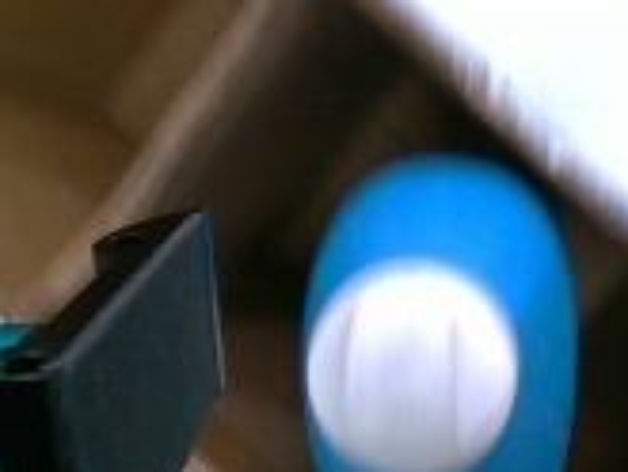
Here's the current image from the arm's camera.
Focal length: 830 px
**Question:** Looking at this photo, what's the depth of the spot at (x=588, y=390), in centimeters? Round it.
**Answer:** ~30 cm

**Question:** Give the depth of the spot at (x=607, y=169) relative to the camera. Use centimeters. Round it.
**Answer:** ~30 cm

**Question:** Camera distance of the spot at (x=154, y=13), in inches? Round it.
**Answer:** ~13 in

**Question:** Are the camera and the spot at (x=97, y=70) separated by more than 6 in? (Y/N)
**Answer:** Y

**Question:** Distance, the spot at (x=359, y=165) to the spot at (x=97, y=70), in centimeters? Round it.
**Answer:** ~10 cm

